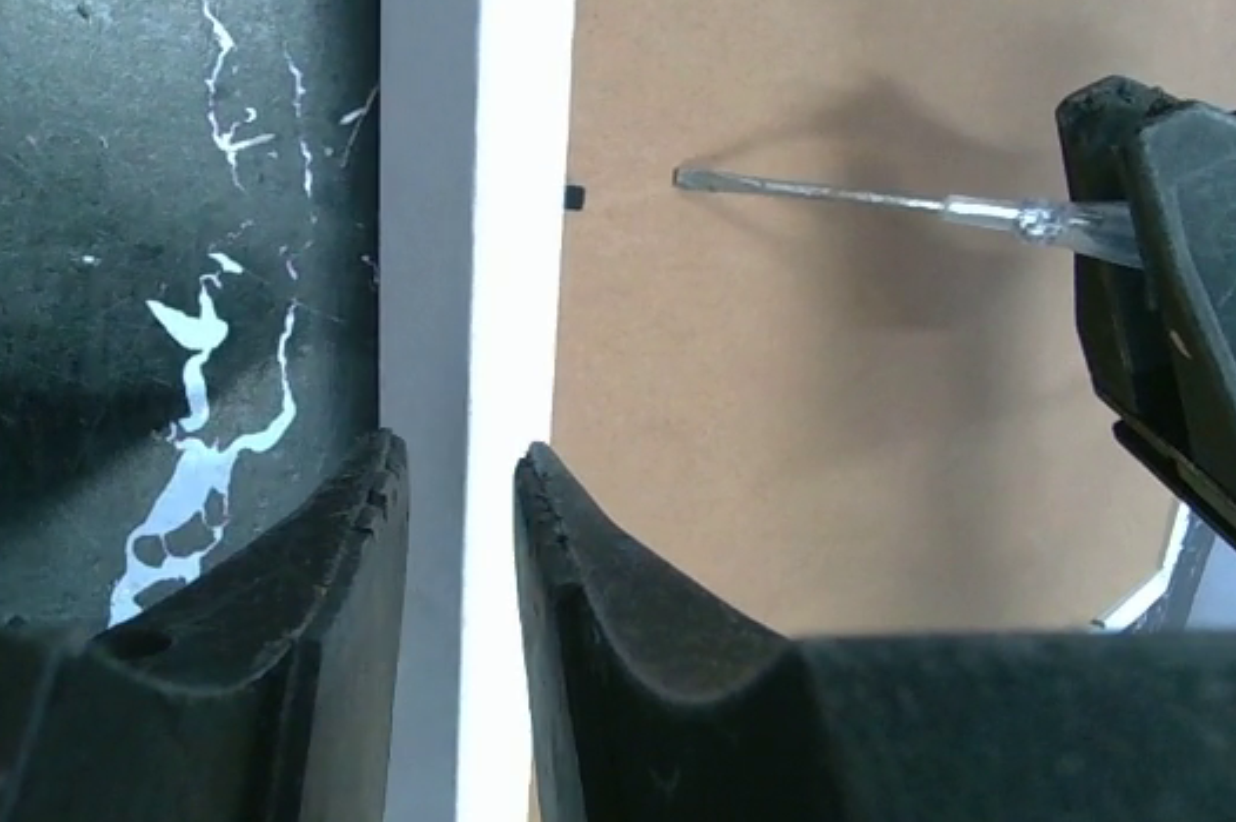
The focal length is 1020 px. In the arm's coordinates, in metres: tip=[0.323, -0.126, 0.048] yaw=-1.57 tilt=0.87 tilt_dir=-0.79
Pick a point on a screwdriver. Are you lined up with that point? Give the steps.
Screwdriver: at (1089, 228)
Where the gripper would land if lowered straight down: (337, 393)
Offset right in the image ≈ 0.124 m
Offset up in the image ≈ 0.023 m
Image right, in the arm's axes = (cos(yaw), sin(yaw)) = (cos(-1.57), sin(-1.57)) = (0.001, -1.000)
Image up, in the arm's axes = (-sin(yaw), cos(yaw)) = (1.000, 0.001)
Move = offset right · image right + offset up · image up = 0.124 · (0.001, -1.000) + 0.023 · (1.000, 0.001) = (0.023, -0.124) m
Target = tip + move = (0.323, -0.126) + (0.023, -0.124) = (0.346, -0.250) m
Length of the move = √(0.023² + (-0.124)²) = 0.126 m
Lined up (within 0.02 m)? 0.126 ≥ 0.02, so no
